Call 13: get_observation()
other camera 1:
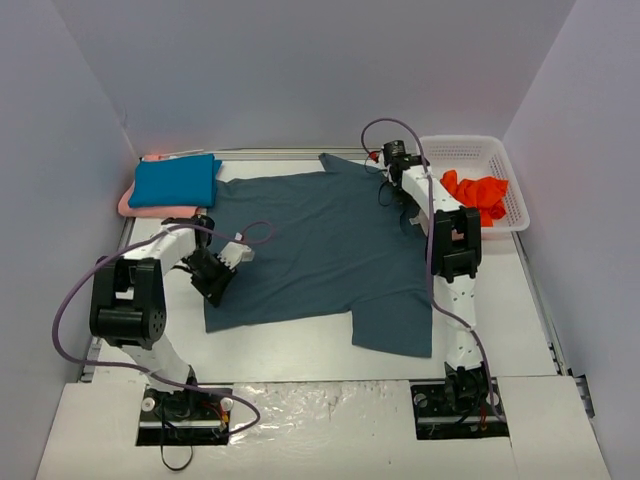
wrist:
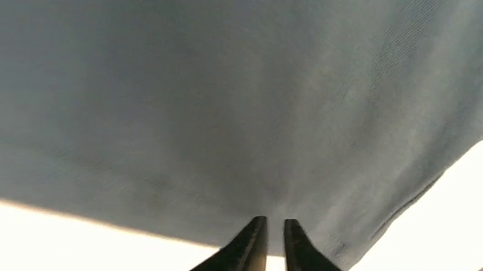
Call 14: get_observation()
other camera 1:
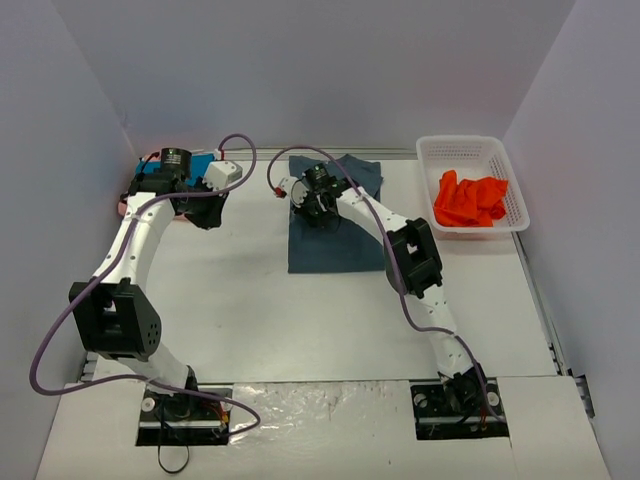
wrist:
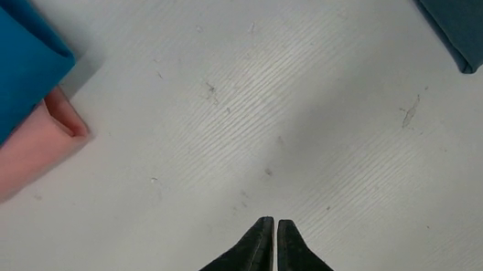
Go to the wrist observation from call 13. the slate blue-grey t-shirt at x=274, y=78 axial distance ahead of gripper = 0.02 m
